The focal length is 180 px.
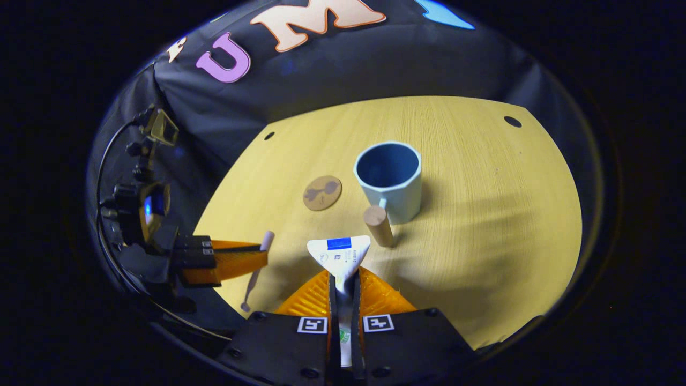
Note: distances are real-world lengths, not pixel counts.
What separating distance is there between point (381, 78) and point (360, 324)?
619mm

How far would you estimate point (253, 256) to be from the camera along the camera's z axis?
20.9 centimetres

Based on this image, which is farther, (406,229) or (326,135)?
(326,135)

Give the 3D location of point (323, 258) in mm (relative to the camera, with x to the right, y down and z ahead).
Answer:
(-16, 56, 130)

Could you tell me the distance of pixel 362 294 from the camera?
3.77 inches

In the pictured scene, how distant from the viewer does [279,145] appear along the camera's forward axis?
1.794 feet

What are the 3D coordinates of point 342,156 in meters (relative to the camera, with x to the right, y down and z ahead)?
(-0.004, -0.109, 0.391)

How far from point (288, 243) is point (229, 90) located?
0.684 meters

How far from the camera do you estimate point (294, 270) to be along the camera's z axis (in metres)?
0.270

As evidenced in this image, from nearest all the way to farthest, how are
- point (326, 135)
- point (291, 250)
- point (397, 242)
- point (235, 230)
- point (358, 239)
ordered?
point (358, 239) < point (397, 242) < point (291, 250) < point (235, 230) < point (326, 135)

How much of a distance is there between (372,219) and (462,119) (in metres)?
0.406

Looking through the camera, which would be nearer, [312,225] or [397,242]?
[397,242]

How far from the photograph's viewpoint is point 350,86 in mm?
473

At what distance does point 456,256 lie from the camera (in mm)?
191

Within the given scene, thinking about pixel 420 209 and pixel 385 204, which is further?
pixel 420 209

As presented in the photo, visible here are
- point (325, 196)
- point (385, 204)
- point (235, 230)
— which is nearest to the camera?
point (385, 204)

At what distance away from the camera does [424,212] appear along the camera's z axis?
9.79 inches

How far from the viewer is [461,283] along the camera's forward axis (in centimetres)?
16.5

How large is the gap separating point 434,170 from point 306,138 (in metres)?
0.390

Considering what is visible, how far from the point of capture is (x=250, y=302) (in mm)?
254

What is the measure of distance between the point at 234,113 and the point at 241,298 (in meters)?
0.777

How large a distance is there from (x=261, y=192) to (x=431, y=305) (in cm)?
46.8

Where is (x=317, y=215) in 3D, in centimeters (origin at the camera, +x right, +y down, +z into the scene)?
(-5.0, 3.8, 31.9)
